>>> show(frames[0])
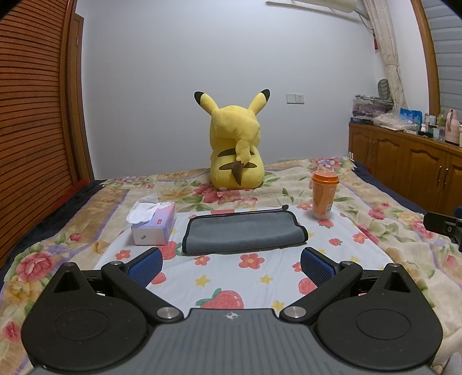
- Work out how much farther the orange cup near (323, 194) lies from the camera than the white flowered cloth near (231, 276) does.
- by 0.166 m
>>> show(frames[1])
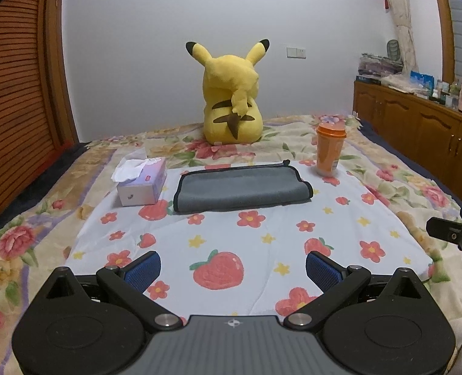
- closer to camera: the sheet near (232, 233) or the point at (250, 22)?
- I'd say the sheet near (232, 233).
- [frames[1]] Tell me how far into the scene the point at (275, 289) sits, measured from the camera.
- Depth: 0.293 m.
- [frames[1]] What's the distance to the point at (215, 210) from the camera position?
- About 0.467 m from the camera.
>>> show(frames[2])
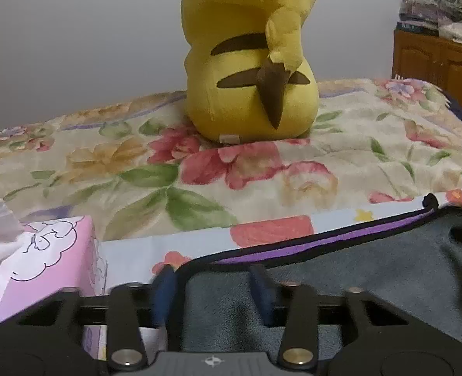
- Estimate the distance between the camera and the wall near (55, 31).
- Somewhere near 1.071 m.
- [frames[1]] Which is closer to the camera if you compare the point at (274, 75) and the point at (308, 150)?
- The point at (308, 150) is closer.
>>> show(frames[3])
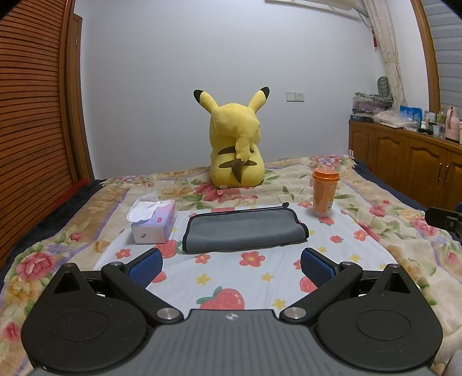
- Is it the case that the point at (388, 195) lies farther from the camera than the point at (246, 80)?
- nope
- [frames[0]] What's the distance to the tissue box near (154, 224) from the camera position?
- I'd say 0.509 m.
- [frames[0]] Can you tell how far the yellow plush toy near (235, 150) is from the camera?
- It's 0.871 m away.
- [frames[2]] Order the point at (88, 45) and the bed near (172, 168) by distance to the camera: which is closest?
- The bed near (172, 168) is closest.
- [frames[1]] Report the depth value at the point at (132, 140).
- Its depth is about 0.991 m.
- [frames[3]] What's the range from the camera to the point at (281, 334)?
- Roughly 0.046 m.
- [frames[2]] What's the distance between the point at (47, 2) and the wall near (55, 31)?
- ~0.175 m
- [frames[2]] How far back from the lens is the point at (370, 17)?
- 1.363 m.
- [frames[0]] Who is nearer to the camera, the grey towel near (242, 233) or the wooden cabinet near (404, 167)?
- The grey towel is nearer the lens.
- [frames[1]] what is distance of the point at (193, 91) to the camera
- I'd say 1.706 m.
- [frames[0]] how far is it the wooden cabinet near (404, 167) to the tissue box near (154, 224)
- roughly 1.628 m
